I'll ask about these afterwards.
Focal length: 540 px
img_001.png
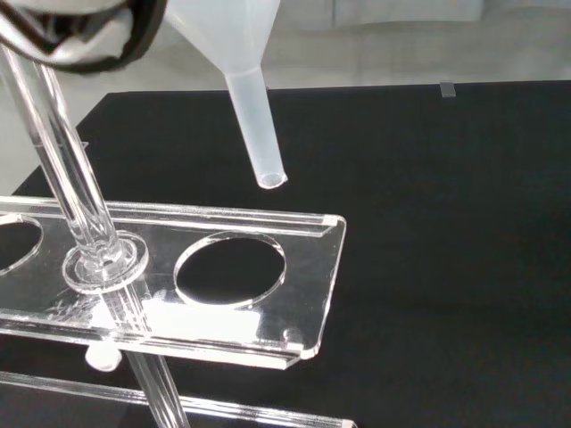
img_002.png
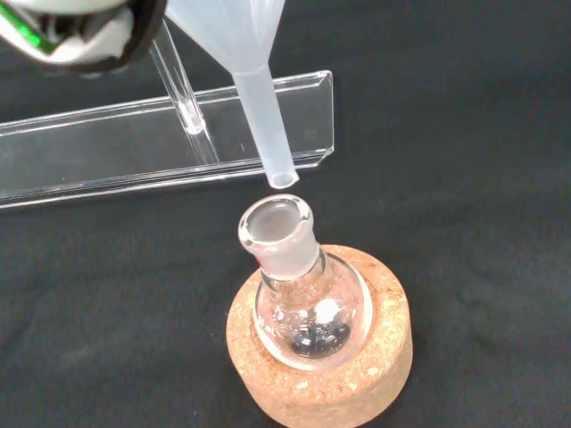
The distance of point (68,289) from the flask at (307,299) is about 6.8 in.
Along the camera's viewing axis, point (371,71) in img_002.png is 16.1 in out.
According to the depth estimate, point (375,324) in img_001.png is 16.9 in from the camera.
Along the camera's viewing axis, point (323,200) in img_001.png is 22.2 in out.
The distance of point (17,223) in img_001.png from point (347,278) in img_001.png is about 10.9 in.
